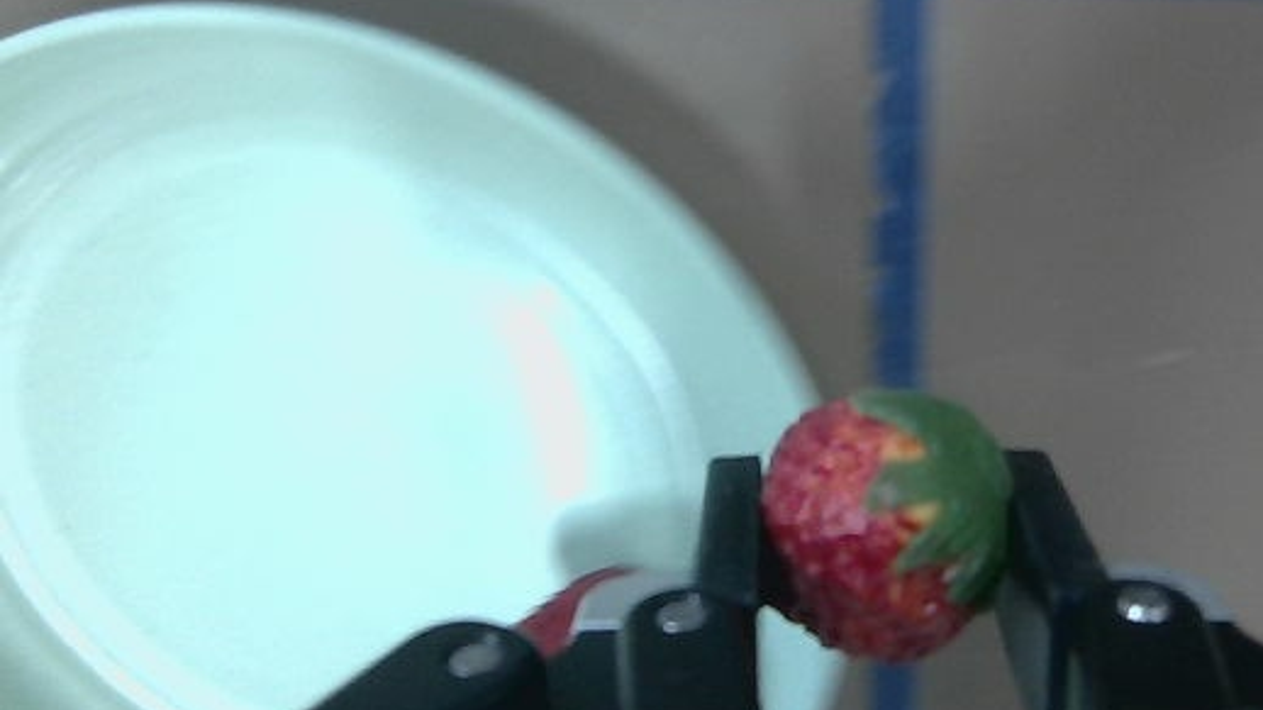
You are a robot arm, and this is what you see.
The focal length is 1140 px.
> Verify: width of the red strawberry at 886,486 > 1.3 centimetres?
yes
